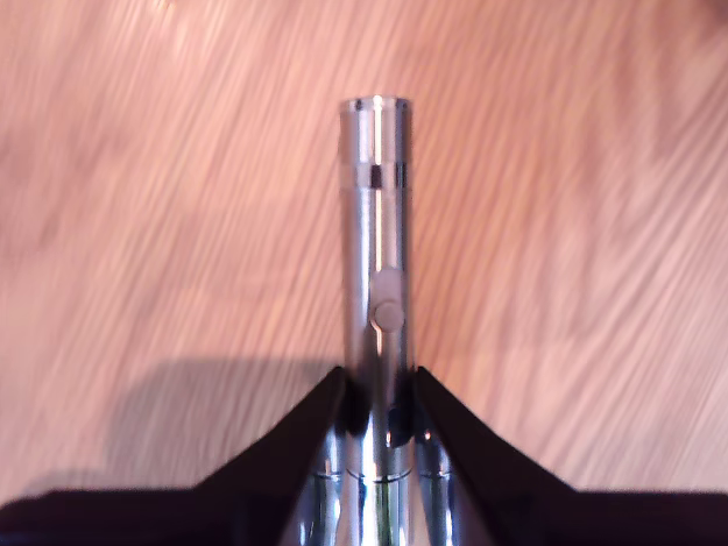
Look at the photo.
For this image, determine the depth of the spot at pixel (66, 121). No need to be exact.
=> 121 mm
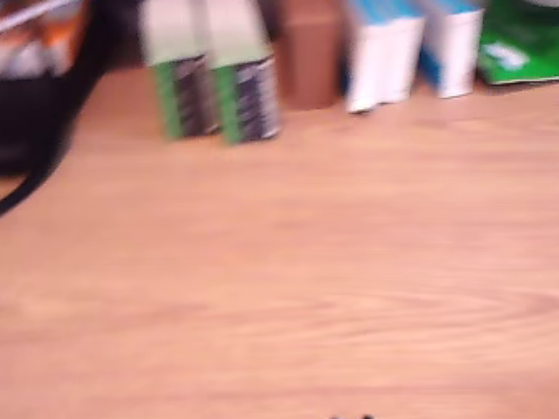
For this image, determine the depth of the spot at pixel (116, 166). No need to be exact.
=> 421 mm
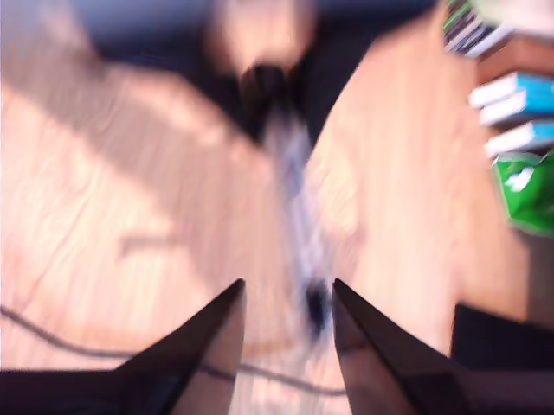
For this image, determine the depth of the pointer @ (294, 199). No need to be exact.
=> 134 mm
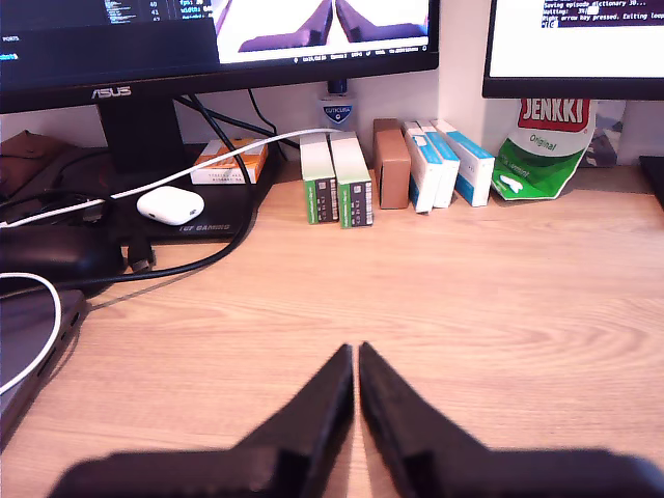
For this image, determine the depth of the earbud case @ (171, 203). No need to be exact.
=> 444 mm
